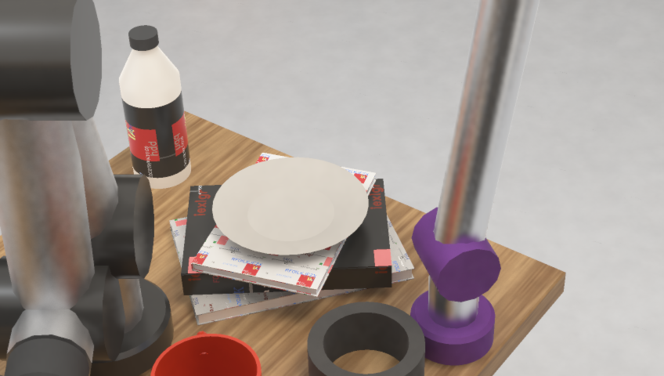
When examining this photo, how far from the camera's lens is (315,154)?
247.9 centimetres

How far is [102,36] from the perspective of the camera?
2881 mm

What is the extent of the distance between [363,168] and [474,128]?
1.469m

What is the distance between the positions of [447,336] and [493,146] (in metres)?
0.201

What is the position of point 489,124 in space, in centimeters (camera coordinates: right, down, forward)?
(12.6, -5.0, 96.4)

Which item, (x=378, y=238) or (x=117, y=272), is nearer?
(x=117, y=272)

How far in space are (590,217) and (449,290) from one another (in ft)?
4.291

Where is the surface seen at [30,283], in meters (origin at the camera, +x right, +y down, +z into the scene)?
(-0.245, 0.078, 0.977)

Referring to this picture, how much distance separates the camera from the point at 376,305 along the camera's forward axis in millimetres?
1102

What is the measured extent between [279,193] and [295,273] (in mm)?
120

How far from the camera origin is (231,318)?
116.2cm

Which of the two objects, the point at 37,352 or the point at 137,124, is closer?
the point at 37,352

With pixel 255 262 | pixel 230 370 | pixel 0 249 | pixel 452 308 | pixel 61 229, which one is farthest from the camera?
pixel 0 249

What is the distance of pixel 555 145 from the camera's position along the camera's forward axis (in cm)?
248.2

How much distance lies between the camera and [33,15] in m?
0.817

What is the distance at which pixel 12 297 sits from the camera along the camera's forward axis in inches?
39.69

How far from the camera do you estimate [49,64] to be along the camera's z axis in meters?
0.810
